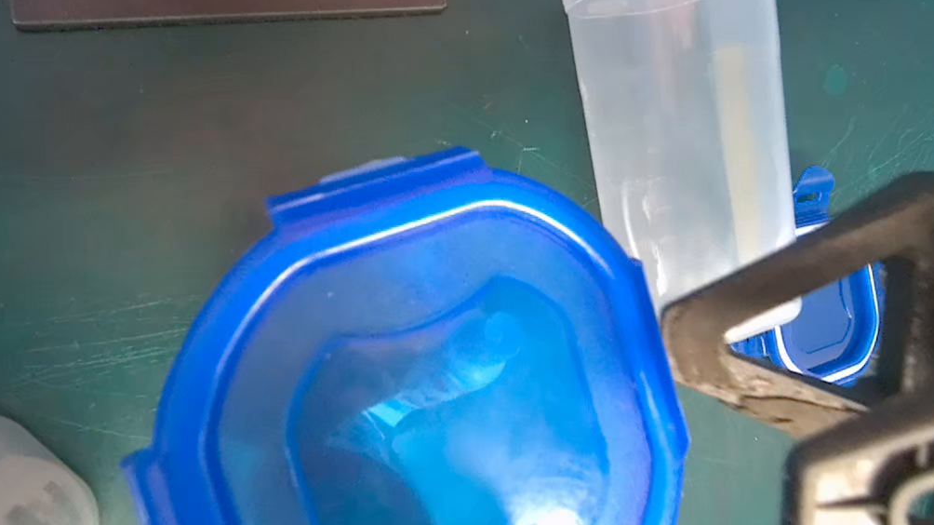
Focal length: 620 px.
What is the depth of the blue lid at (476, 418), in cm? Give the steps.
True size: about 7.8 cm
Endpoints: (134, 499), (670, 373)
Size in pixels = sqrt((670 - 134)^2 + (499 - 373)^2) = 551 px
Distance from the camera = focal length * true size / size in pixels = 620 * 7.8 / 551 = 8.8 cm
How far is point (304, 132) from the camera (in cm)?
22.7
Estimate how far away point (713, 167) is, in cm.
21.6
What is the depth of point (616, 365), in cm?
10.3
